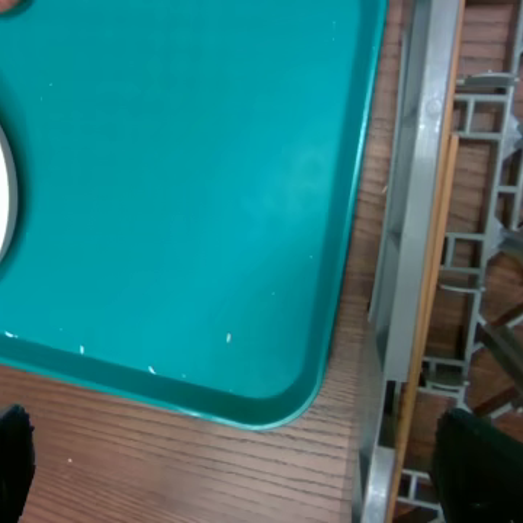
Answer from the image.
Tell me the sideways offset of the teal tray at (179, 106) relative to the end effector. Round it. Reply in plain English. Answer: The lateral move that lines the hand up with the teal tray at (179, 106) is 3 cm to the left.
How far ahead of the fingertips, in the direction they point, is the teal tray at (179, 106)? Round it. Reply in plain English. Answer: Only counting the approach direction, the teal tray at (179, 106) is forward of the fingertip plane by 24 cm.
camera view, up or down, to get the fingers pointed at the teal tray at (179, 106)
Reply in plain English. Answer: Seen from the hand camera, aiming at the teal tray at (179, 106) calls for a shift up.
